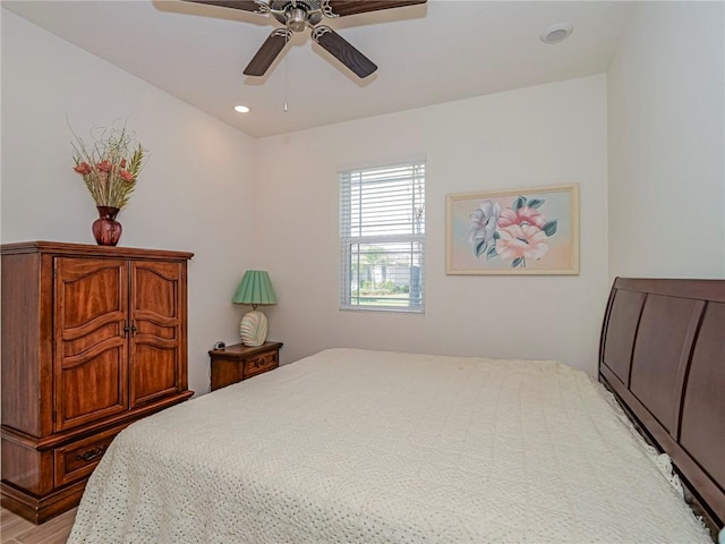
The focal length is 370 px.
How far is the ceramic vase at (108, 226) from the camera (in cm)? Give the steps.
Edge pixels: (107, 206), (107, 246)
Actual size ≈ 25.0 cm
Apparent size = 246 − 206 = 40 px
Depth = focal length × actual size ÷ apparent size = 370 × 25.0 ÷ 40 = 231.2 cm
